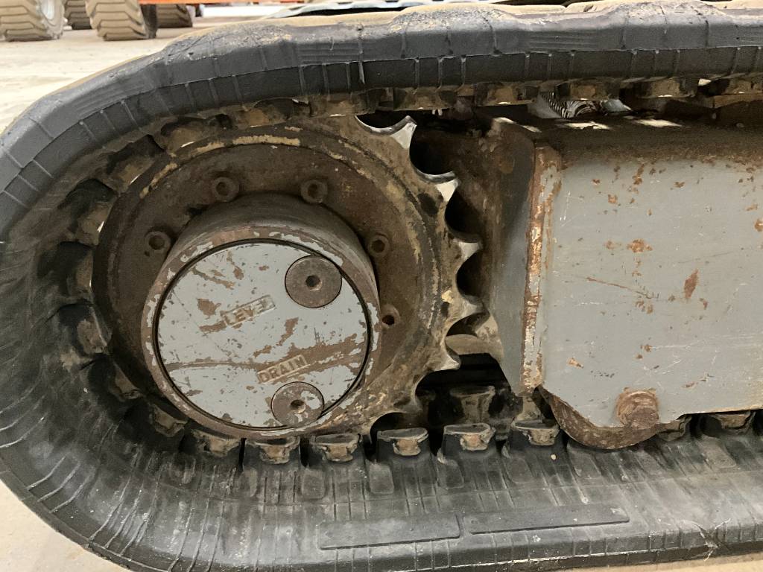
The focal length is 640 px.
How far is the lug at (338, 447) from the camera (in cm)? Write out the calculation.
Edges: (310, 443), (361, 438)
Physical size ≈ 3.7 cm
Size in pixels = √((361 − 310)² + (443 − 438)²) = 51 px
Distance = focal length × physical size ÷ size in pixels = 640 × 3.7 ÷ 51 = 46.4 cm
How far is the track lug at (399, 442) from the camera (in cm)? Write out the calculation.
Edges: (378, 443), (427, 439)
Physical size ≈ 3.7 cm
Size in pixels = √((427 − 378)² + (443 − 439)²) = 49 px
Distance = focal length × physical size ÷ size in pixels = 640 × 3.7 ÷ 49 = 48.3 cm
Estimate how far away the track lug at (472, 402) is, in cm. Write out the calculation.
Edges: (449, 393), (495, 393)
Physical size ≈ 3.8 cm
Size in pixels = 495 − 449 = 46 px
Distance = focal length × physical size ÷ size in pixels = 640 × 3.8 ÷ 46 = 52.9 cm
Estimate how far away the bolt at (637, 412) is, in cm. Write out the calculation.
Edges: (615, 409), (659, 409)
Physical size ≈ 3.0 cm
Size in pixels = 659 − 615 = 44 px
Distance = focal length × physical size ÷ size in pixels = 640 × 3.0 ÷ 44 = 43.6 cm
